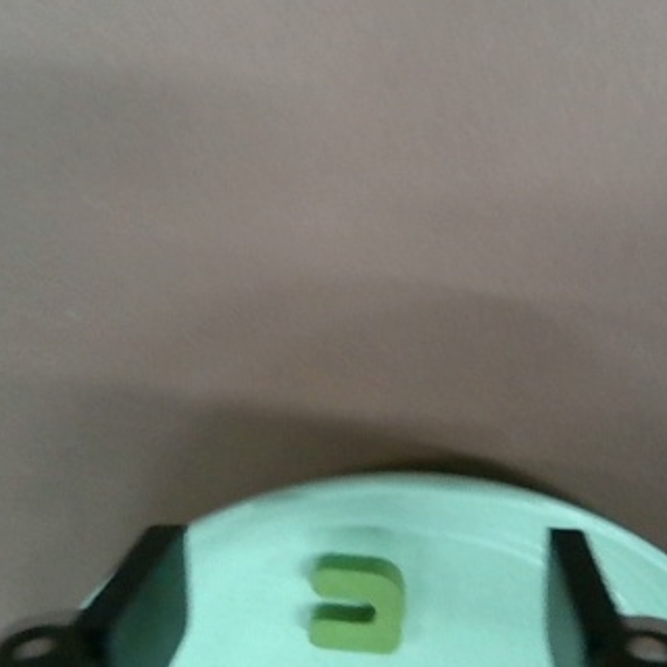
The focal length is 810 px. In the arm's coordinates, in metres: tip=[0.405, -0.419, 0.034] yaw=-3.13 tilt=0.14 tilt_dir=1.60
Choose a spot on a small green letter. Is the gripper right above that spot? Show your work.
Small green letter: at (359, 599)
Going straight down, the gripper lands at: (371, 513)
Error right in the image ~ -0.003 m
Error up in the image ~ -0.026 m
Image right, in the arm's axes = (cos(yaw), sin(yaw)) = (cos(-3.13), sin(-3.13)) = (-1.000, -0.012)
Image up, in the arm's axes = (-sin(yaw), cos(yaw)) = (0.012, -1.000)
Move = error right * image right + error up * image up = -0.003 * (-1.000, -0.012) + (-0.026) * (0.012, -1.000) = (0.003, 0.026) m
New position = tip + move = (0.405, -0.419) + (0.003, 0.026) = (0.408, -0.393) m
Distance to move = sqrt(0.003**2 + 0.026**2) = 0.026 m
Lined up (within 0.02 m)? 0.026 >= 0.02, so no
